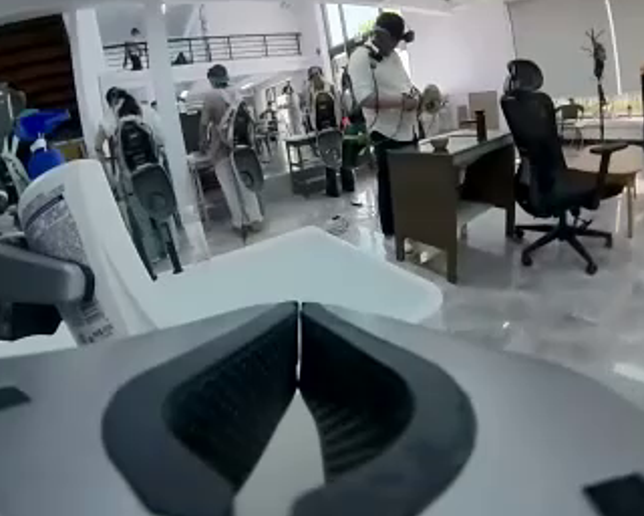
i need the depth for pixel (75, 148)
Reply in plain English. The distance between the lens and pixel (75, 148) is 2.401 m.
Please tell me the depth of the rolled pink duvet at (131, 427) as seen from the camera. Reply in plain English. I can't see the rolled pink duvet here.
Give the pixel coordinates of a bottle. (79, 240)
